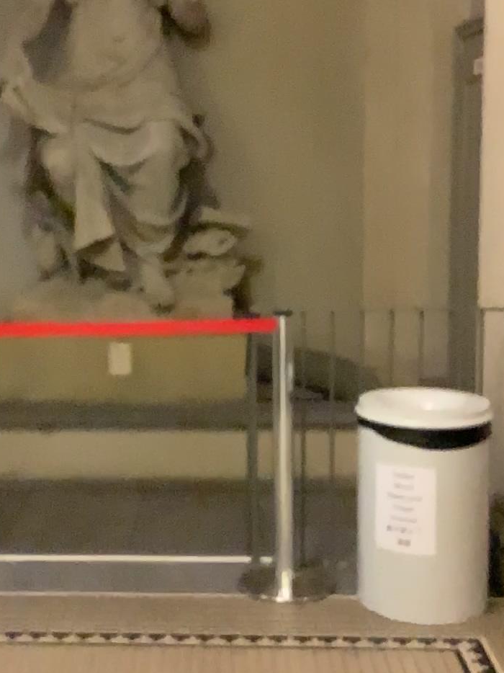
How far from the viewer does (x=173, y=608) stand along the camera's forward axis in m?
4.03

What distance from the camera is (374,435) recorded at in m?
4.03

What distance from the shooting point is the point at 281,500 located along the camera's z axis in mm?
4188

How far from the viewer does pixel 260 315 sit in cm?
432

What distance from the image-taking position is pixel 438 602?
3.98 m

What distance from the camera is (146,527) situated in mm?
4778

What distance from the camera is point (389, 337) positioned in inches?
177

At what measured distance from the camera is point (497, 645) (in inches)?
150
